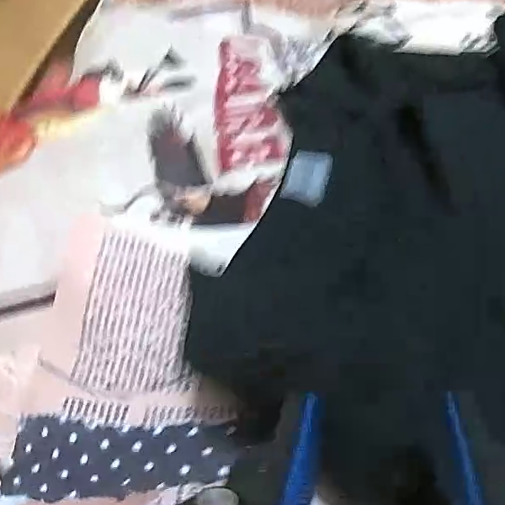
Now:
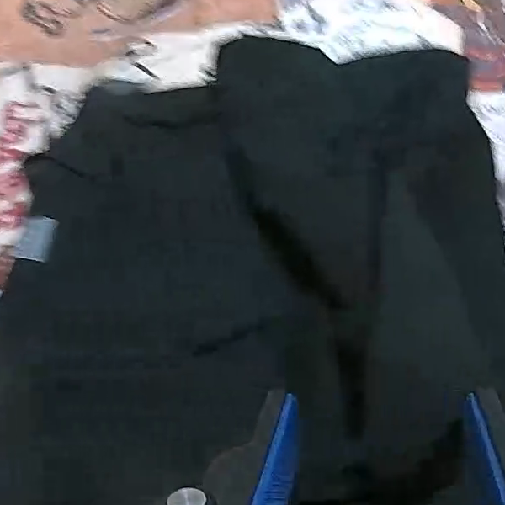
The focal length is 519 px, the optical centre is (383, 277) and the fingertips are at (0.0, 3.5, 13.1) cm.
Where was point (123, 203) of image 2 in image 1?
[406, 156]
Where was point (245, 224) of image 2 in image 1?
out of view
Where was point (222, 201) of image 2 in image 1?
out of view
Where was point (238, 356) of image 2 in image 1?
out of view
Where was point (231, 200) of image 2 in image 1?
out of view
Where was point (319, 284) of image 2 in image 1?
out of view
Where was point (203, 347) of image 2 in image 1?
out of view
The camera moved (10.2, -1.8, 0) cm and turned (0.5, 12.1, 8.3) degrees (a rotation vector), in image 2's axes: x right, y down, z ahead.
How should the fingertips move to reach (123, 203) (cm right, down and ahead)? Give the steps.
Match in image 1: (406, 156)
Lens distortion: too large to triangulate
Estimated depth ≈ 27.4 cm
Right of the camera ≈ -15.2 cm
Down from the camera ≈ -4.4 cm
Offset = (right, down, depth) - fingertips = (-15.2, -4.4, 27.4) - (0.0, 3.5, 13.1) = (-15.2, -7.9, 14.3) cm
Between the fingers? no
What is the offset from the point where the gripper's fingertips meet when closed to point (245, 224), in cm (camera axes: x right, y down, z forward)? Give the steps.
Match in image 1: out of view, so can't triangulate
Estimated depth ≈ 27.9 cm
Right of the camera ≈ -7.6 cm
Down from the camera ≈ -3.0 cm
Offset = (right, down, depth) - fingertips = (-7.6, -3.0, 27.9) - (0.0, 3.5, 13.1) = (-7.6, -6.5, 14.8) cm
Between the fingers? no
